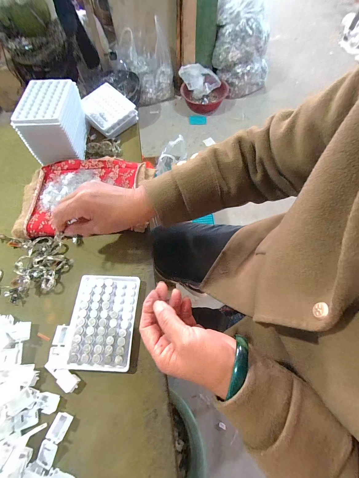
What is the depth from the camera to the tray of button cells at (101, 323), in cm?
30.6
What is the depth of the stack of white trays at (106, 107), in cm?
48.3
